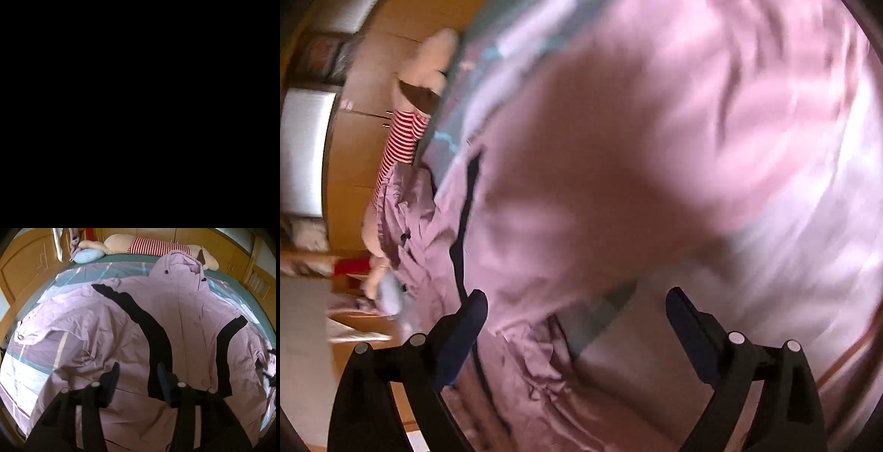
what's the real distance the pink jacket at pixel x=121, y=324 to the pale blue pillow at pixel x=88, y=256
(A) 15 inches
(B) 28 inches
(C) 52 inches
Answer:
B
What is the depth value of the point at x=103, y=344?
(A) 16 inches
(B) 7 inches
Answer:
B
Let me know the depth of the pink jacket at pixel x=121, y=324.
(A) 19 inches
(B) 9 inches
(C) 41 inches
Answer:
B
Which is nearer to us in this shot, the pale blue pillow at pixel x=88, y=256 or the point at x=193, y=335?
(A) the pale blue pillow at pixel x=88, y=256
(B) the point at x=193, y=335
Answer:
B
